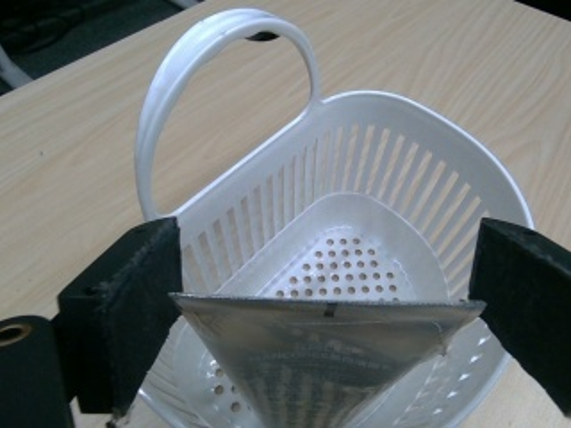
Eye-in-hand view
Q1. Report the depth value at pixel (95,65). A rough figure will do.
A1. 36cm

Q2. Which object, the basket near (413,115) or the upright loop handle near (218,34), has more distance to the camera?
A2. the basket

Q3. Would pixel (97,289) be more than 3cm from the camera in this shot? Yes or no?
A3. yes

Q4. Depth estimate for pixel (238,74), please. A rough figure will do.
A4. 36cm

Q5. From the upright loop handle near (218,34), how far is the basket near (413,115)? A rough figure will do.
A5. 11cm

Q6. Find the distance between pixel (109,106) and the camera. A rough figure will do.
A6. 33cm

